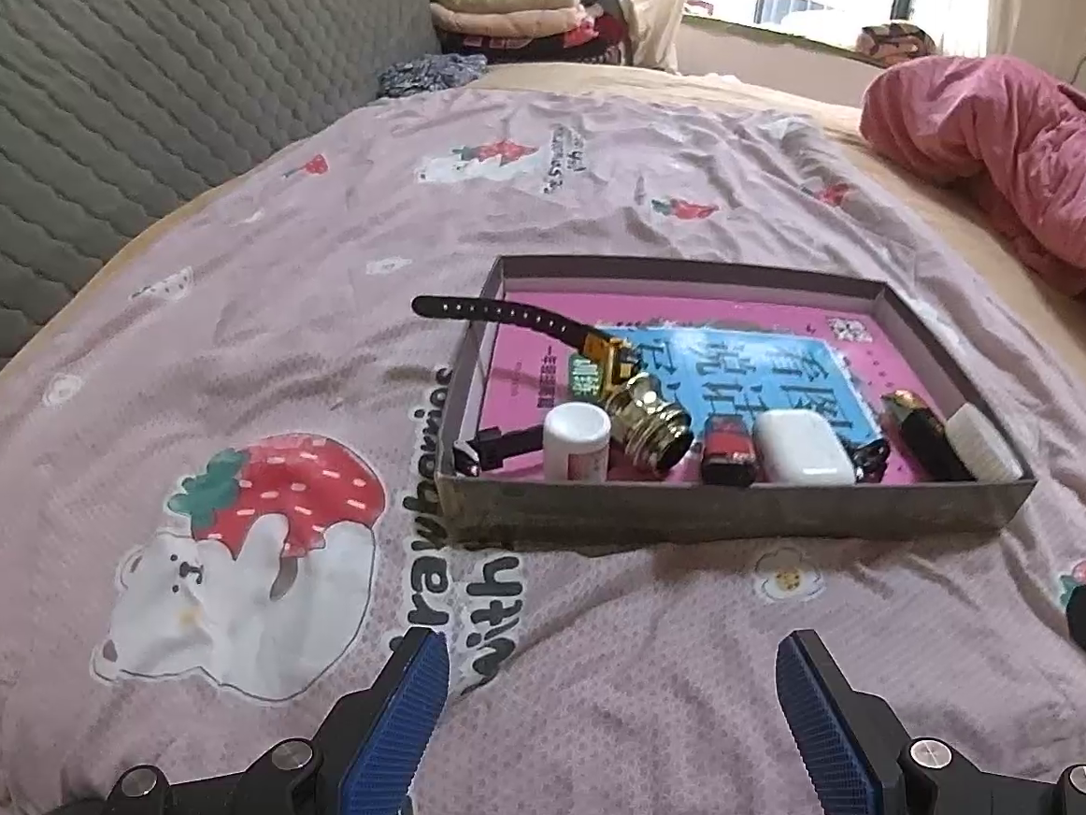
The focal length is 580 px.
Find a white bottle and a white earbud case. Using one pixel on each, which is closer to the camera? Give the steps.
White bottle: pixel (577, 442), depth ≈ 22.3 cm
White earbud case: pixel (803, 447), depth ≈ 26.6 cm
Comparison: 22.3 < 26.6
Closer: white bottle
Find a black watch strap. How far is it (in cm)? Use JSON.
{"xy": [497, 311], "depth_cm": 30.6}
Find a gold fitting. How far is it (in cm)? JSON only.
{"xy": [651, 426], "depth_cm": 25.2}
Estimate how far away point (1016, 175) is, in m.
0.645
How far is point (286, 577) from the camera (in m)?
0.219
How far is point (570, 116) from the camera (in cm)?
76.1
